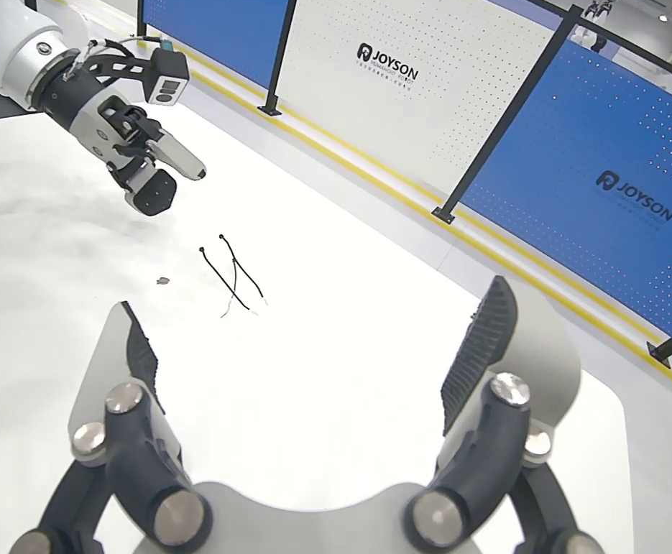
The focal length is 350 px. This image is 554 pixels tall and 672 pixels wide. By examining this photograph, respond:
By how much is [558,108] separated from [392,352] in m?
1.678

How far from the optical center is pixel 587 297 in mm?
2013

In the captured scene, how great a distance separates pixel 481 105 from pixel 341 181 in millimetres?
788

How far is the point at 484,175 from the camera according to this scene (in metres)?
1.785

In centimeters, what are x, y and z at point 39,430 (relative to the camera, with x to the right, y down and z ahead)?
(-22.3, 11.6, 25.1)

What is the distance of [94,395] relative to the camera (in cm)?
8.2

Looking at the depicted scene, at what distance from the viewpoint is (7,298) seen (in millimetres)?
307

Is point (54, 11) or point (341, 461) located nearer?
point (341, 461)

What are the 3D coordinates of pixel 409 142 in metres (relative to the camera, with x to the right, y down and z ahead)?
(0.388, -0.716, 1.867)

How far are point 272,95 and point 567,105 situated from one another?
1.547 m

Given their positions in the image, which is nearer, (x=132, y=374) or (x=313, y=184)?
(x=132, y=374)

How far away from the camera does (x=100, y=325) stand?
0.323 meters

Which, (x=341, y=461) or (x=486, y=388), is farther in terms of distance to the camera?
(x=341, y=461)

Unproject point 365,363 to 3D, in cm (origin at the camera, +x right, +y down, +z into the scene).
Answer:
(3.1, 10.1, 40.6)

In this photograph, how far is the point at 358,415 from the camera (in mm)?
357

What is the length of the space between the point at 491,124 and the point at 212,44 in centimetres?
169.7

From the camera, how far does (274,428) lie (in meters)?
0.317

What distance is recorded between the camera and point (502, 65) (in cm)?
154.4

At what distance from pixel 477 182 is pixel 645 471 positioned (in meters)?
1.481

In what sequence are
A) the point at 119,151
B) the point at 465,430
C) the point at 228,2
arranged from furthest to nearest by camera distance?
the point at 228,2 > the point at 119,151 > the point at 465,430

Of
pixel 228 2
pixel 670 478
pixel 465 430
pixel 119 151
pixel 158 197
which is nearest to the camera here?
pixel 465 430

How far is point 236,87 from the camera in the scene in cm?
213.9

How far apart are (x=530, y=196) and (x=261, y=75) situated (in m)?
1.652
